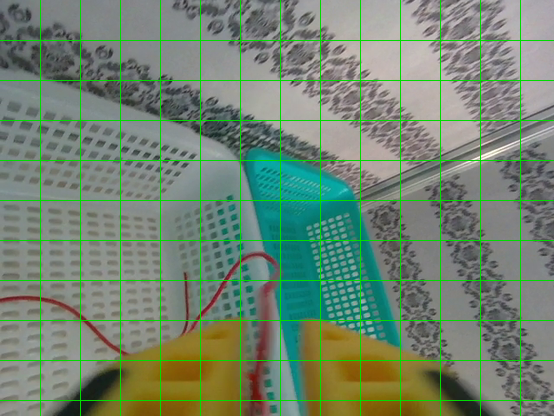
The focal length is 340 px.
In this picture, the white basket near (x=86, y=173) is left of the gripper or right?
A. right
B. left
B
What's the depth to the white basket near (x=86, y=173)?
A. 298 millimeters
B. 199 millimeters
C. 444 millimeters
A
